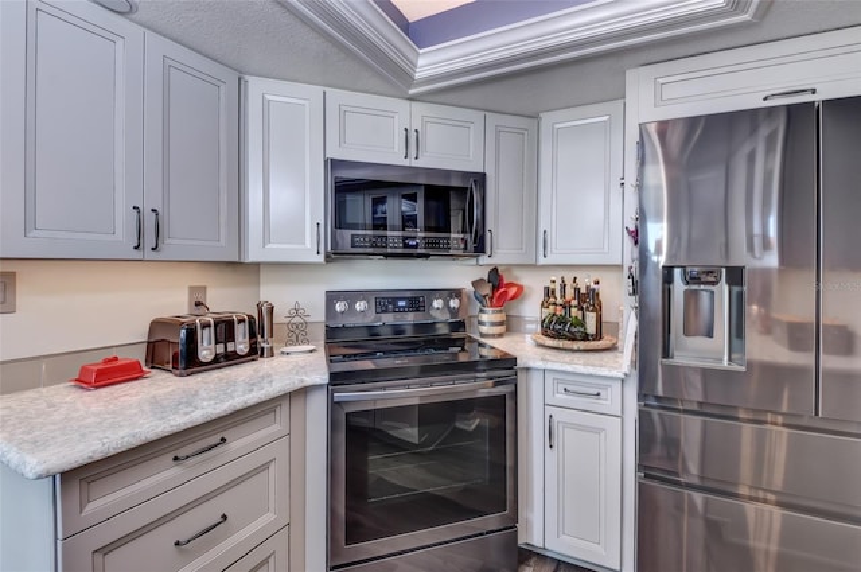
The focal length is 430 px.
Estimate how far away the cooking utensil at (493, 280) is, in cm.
248.8
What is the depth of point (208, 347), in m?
1.560
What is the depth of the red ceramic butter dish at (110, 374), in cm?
135.2
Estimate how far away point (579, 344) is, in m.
2.023
